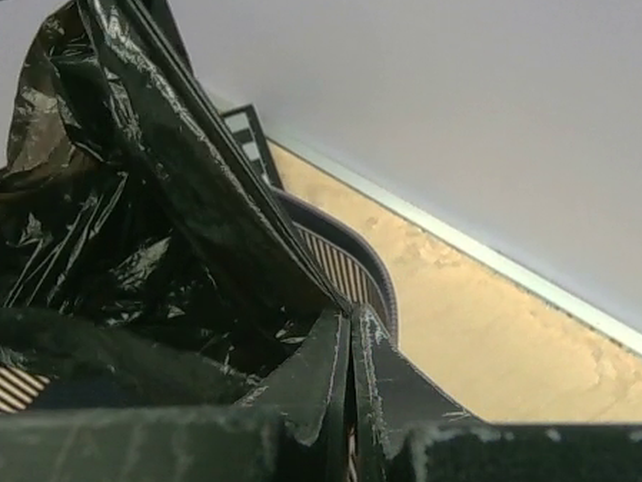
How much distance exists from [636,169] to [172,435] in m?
0.49

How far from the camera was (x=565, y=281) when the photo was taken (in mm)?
594

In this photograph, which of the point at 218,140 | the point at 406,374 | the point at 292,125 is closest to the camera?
the point at 406,374

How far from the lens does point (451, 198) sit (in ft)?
2.16

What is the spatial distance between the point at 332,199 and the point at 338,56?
18.0 cm

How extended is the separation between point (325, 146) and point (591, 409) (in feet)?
1.56

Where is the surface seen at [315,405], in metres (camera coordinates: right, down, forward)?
(-0.001, 0.023, 0.080)

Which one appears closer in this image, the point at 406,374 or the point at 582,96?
the point at 406,374

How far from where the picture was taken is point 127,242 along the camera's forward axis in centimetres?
21.5

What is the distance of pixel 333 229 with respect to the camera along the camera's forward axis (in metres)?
0.31

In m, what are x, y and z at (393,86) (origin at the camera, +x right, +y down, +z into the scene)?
(0.079, -0.167, 0.608)

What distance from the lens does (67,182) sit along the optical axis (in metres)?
0.23

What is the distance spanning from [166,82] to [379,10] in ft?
1.45

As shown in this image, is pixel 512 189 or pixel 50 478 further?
pixel 512 189

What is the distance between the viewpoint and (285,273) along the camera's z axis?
157mm

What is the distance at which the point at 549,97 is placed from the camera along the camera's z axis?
1.529 ft

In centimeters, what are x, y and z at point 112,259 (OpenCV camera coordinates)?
(-7.8, 0.7, 21.6)

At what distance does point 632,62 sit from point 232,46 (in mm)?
569

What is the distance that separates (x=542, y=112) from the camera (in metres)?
0.48

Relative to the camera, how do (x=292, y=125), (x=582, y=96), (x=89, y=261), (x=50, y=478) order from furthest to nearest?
(x=292, y=125)
(x=582, y=96)
(x=89, y=261)
(x=50, y=478)

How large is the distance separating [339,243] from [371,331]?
19.6cm

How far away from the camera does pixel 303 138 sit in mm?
813

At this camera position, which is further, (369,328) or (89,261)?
(89,261)
